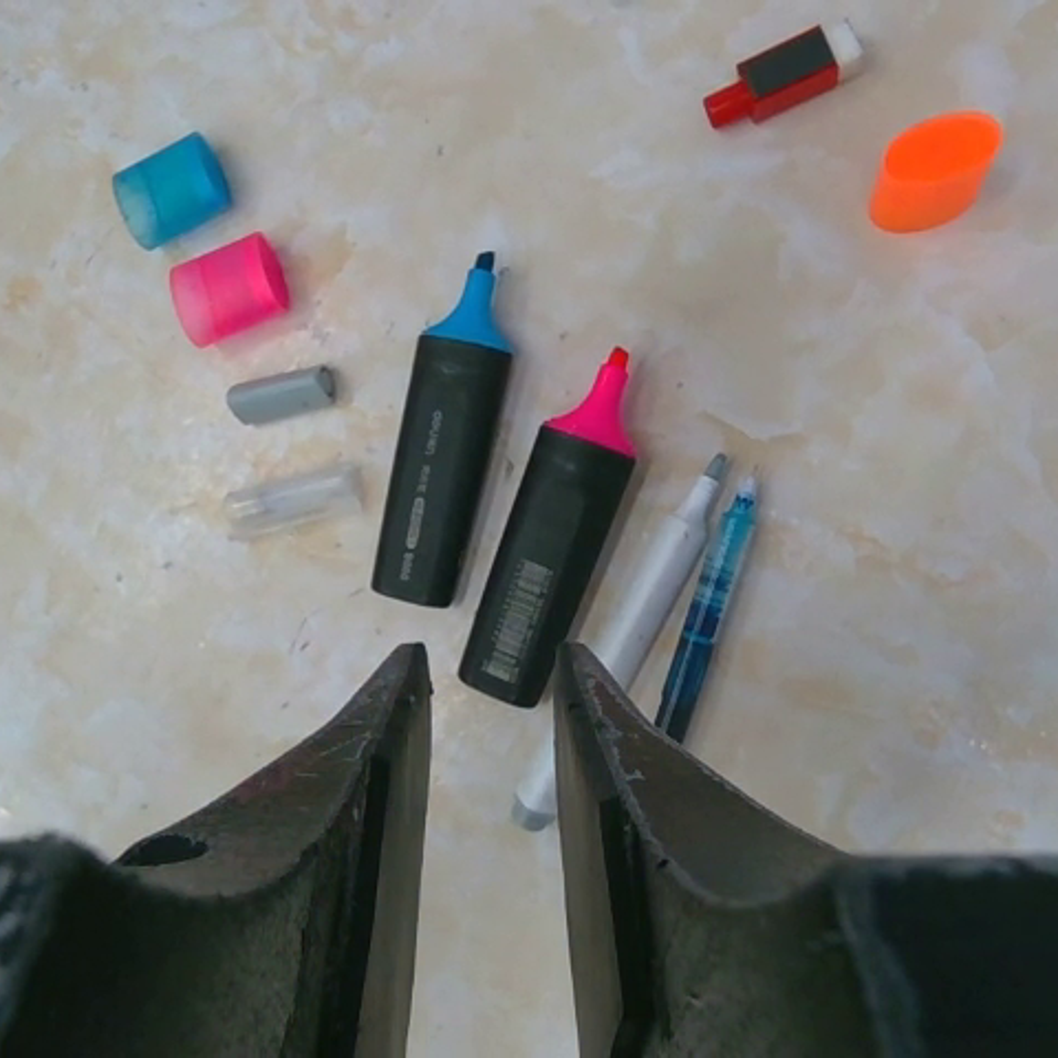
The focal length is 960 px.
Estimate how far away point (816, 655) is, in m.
0.247
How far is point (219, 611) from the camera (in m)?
0.293
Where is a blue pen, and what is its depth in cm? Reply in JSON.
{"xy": [691, 666], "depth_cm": 24.8}
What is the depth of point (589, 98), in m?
0.271
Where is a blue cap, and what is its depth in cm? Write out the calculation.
Location: (170, 188)
Opposite edges: (125, 216), (222, 167)
Span in pixels = √((222 - 125)² + (216 - 167)²) = 109 px
Actual span ≈ 3.3 cm
Distance from the camera = focal length × actual span / span in pixels = 960 × 3.3 / 109 = 29.1 cm
